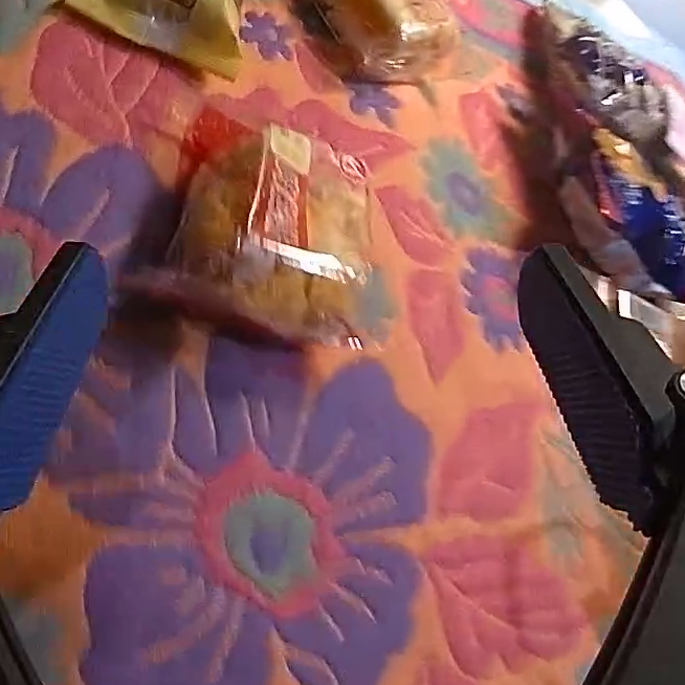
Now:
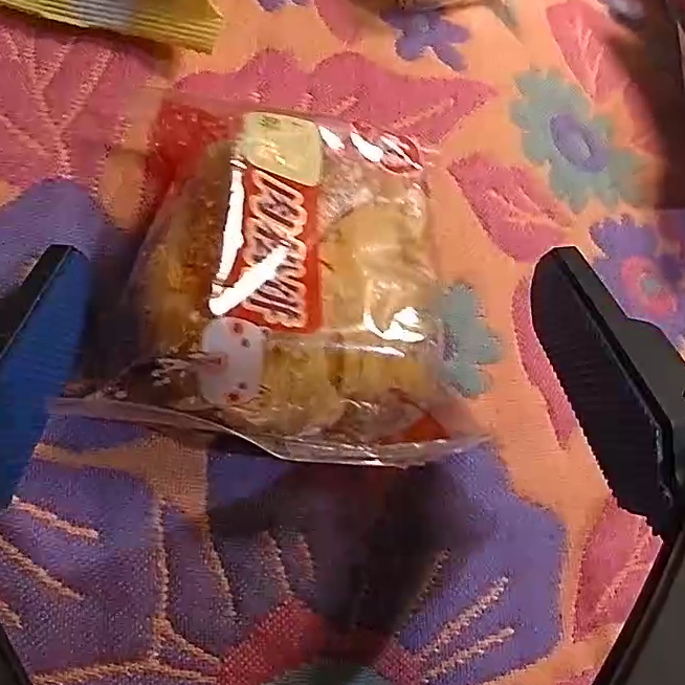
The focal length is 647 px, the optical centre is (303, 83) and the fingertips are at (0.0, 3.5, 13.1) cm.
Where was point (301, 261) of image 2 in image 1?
[296, 217]
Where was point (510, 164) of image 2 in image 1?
[416, 197]
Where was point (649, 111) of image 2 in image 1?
[523, 182]
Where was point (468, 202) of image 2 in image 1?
[385, 215]
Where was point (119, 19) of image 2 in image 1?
[170, 44]
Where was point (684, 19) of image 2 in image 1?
[563, 120]
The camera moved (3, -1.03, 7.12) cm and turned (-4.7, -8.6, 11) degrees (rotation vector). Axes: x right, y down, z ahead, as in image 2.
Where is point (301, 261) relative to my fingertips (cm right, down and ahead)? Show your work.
In image 1: (296, 217)
Lens distortion: small
Without the rotation = (296, 217) rotated by (4.7, 8.6, -11) degrees = (413, 154)
Disparity in x = 413 - 301 = 112 px
Pixels from centre = 413 - 303 = 110 px
Depth = (focal length × move right - pixels from centre × move ahead) / disparity = (647 × 3 - 110 × 7.12) / 112 = (1941 - 783.2) / 112 = 1157.8 / 112 = 10.3 cm
Right of the camera = (x - centre x) × depth / focal length = (301 - 303) × 10.3 / 647 = 0.0 cm
Down from the camera = (y - centre y) × depth / focal length = (261 - 83) × 10.3 / 647 = 2.8 cm
From the fingertips = (right, down, depth) - fingertips = (0.0, 2.8, 10.3) - (0.0, 3.5, 13.1) = (0.0, -0.7, -2.8) cm
If I closed now, would that point be between the fingertips? maybe
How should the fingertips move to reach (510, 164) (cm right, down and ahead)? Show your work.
In image 1: (416, 197)
Lens distortion: small
Without the rotation = (416, 197) rotated by (4.7, 8.6, -11) degrees = (533, 113)
Disparity in y = 113 - 164 = -51 px
Pixels from centre = 113 - 83 = 30 px
Depth = (focal length × move down - pixels from centre × move ahead) / disparity = (647 × (-1.03) - 30 × 7.12) / (-51) = (-666.41 - 213.6) / (-51) = -880.01 / (-51) = 17.3 cm
Right of the camera ≈ 5.8 cm
Down from the camera ≈ 2.3 cm
From the fingertips = (right, down, depth) - fingertips = (5.8, 2.3, 17.3) - (0.0, 3.5, 13.1) = (5.8, -1.2, 4.2) cm
If I closed now, would that point be between the fingertips? no
